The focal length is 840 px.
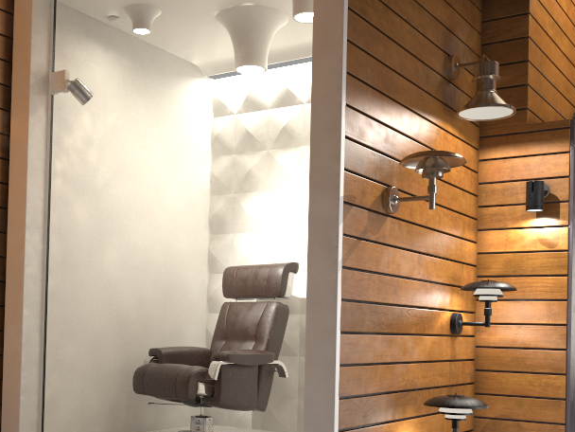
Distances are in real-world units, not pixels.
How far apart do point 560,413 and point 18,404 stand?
9.57ft

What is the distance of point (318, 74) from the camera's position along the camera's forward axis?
3592mm

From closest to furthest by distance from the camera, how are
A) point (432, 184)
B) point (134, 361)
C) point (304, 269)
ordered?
point (432, 184), point (134, 361), point (304, 269)

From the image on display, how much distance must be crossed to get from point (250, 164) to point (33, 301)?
6.25 feet

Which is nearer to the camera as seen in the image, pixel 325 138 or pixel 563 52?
pixel 325 138

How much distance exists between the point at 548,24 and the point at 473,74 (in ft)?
2.41

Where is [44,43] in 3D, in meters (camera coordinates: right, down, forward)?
(-1.33, -0.94, 4.63)

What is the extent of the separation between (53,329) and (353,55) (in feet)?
7.25

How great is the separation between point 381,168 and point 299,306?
71.3 inches

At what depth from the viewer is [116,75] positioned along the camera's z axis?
512 centimetres

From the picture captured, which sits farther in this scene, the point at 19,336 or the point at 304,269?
the point at 304,269

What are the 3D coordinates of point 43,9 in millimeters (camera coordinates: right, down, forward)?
(-1332, -1119, 4642)

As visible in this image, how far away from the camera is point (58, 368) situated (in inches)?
178

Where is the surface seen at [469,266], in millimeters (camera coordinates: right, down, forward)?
(1021, 290, 4806)

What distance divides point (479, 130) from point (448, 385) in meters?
1.51

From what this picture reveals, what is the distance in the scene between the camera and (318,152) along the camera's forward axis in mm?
3543

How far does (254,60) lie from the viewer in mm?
4876

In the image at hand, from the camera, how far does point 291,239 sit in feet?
18.1

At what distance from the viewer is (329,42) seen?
3.58 metres

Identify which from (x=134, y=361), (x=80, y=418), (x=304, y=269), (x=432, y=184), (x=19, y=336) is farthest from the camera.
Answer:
(x=304, y=269)

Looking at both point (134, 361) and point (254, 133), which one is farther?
point (254, 133)

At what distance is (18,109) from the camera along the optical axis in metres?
4.53

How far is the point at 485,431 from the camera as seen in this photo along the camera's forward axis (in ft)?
15.6
